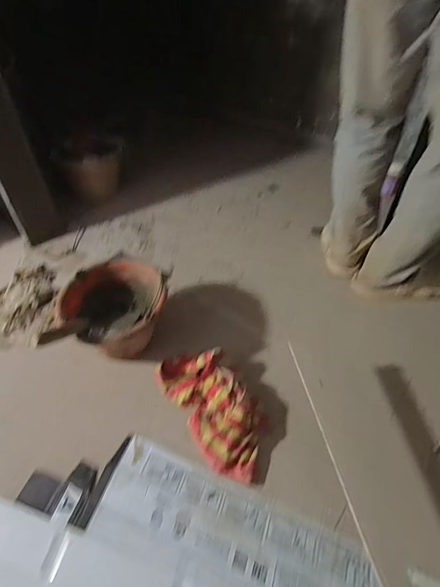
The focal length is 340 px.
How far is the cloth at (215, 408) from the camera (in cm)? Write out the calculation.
Edge pixels: (177, 356), (253, 480)
Physical span ≈ 29.8 cm
Apparent span = √((253 − 177)² + (480 − 356)²) = 145 px
Distance from the camera = focal length × physical span ÷ apparent span = 340 × 29.8 ÷ 145 = 69.9 cm
